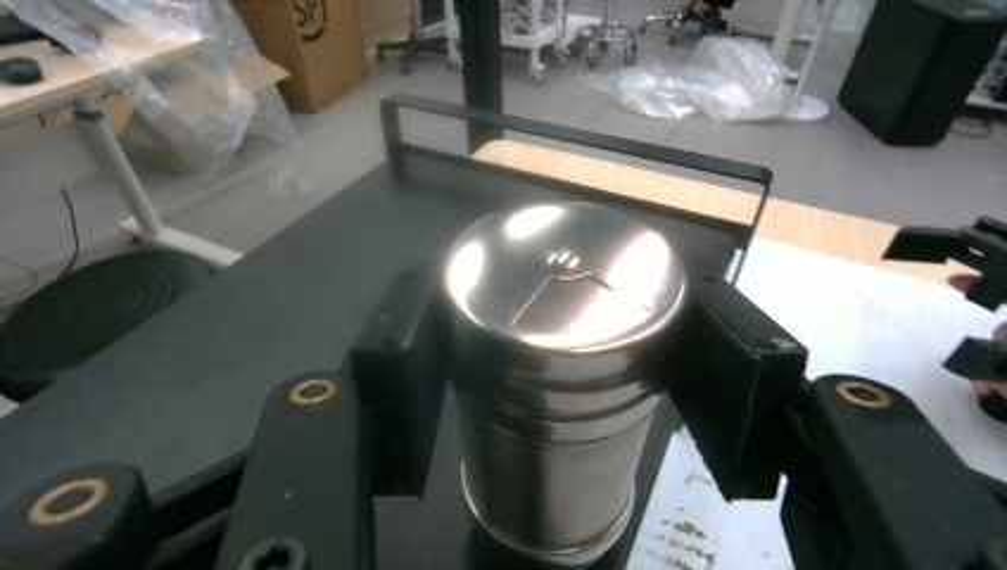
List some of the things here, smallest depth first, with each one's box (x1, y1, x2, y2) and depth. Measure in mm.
1. black metal tray: [0, 95, 770, 568]; 177 mm
2. black round stool: [0, 252, 214, 401]; 745 mm
3. clear plastic bag: [0, 0, 294, 171]; 1120 mm
4. black speaker: [838, 0, 1007, 145]; 1887 mm
5. cardboard box: [102, 57, 290, 173]; 1970 mm
6. cardboard box: [233, 0, 368, 112]; 2180 mm
7. clear plastic bag: [587, 36, 793, 121]; 2288 mm

